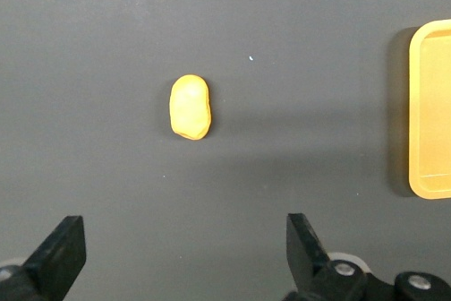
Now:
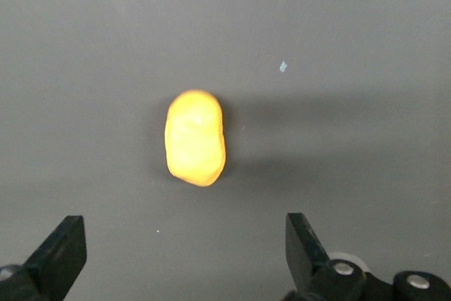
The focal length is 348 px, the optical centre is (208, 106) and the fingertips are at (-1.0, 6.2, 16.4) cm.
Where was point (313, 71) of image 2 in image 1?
[272, 61]
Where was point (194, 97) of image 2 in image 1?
[189, 79]
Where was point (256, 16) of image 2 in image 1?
[232, 24]
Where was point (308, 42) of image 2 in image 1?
[268, 41]
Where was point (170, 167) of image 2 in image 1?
[173, 125]
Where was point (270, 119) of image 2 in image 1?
[243, 95]
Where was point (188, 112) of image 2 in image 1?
[185, 89]
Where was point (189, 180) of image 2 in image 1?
[186, 136]
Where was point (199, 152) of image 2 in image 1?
[192, 115]
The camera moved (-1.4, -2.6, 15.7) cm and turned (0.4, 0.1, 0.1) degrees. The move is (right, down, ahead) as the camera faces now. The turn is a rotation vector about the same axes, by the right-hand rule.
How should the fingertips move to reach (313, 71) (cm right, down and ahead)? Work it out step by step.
In image 1: (272, 61)
Lens distortion: small
With the camera's turn undone = (272, 61) rotated by (-0.4, -0.1, -0.1) degrees = (271, 63)
Shift in x = 271 - 313 = -42 px
Pixels from centre = 271 - 208 = 63 px
Depth = (focal length * move right - pixels from centre * move ahead) / shift = (348 * (-1.4) - 63 * 15.7) / (-42) = (-487.2 - 989.1) / (-42) = -1476.3 / (-42) = 35.1 cm
Right of the camera = (x - centre x) * depth / focal length = (313 - 208) * 35.1 / 348 = 10.6 cm
Down from the camera = (y - centre y) * depth / focal length = (71 - 106) * 35.1 / 348 = -3.5 cm
Offset = (right, down, depth) - fingertips = (10.6, -3.5, 35.1) - (-1.0, 6.2, 16.4) = (11.6, -9.7, 18.7) cm
If I closed now, would that point be between the fingertips? no
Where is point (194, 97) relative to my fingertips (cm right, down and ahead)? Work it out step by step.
In image 1: (189, 79)
Lens distortion: small, but there's too little parallax to triangulate reliably
Estimated depth: about 32.5 cm
Right of the camera = (x - centre x) * depth / focal length = (194 - 208) * 32.5 / 348 = -1.3 cm
Down from the camera = (y - centre y) * depth / focal length = (97 - 106) * 32.5 / 348 = -0.8 cm
Offset = (right, down, depth) - fingertips = (-1.3, -0.8, 32.5) - (-1.0, 6.2, 16.4) = (-0.3, -7.0, 16.1) cm
If I closed now, would that point be between the fingertips? no
